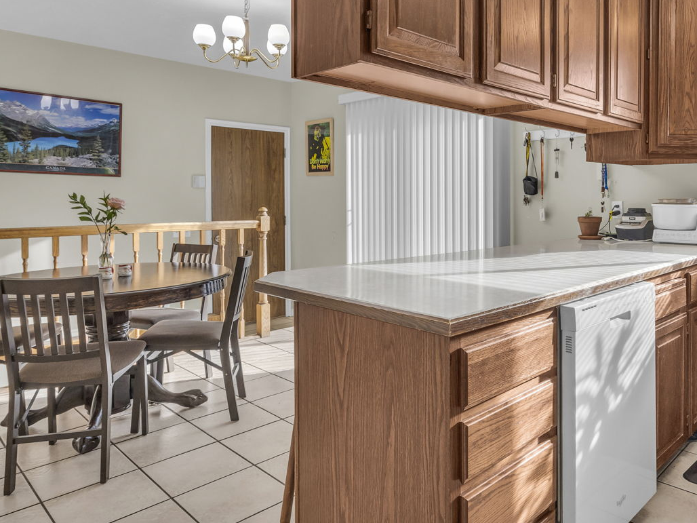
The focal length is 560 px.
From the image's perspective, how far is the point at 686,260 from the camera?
2.14 metres

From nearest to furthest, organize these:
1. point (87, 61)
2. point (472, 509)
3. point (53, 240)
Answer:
point (472, 509), point (53, 240), point (87, 61)

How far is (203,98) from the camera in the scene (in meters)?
5.85

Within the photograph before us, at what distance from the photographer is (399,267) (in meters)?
2.11

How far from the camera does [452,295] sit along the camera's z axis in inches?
58.6

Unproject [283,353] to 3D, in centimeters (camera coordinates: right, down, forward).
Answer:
(-42, 66, 444)

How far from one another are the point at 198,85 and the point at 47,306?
3772 millimetres

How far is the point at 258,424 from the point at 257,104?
410 cm

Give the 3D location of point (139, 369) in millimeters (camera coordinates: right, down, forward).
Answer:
(-945, 489, 2964)

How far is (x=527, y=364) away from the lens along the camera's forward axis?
144 centimetres

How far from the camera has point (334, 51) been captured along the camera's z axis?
5.16 feet

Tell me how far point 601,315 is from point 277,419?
197 centimetres

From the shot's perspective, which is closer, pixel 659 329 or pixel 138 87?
pixel 659 329

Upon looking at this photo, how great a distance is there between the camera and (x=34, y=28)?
4746 mm

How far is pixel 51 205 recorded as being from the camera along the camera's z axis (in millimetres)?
5202

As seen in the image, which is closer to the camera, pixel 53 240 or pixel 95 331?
pixel 95 331

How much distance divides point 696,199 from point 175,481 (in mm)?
2969

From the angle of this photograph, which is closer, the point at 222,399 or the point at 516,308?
the point at 516,308

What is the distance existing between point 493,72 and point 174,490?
79.5 inches

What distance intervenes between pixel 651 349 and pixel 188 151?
4952mm

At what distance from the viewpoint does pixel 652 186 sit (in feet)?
10.0

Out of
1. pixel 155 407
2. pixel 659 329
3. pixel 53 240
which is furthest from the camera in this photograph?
pixel 53 240

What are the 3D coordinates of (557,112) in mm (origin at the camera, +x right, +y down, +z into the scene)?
(976, -689, 2402)
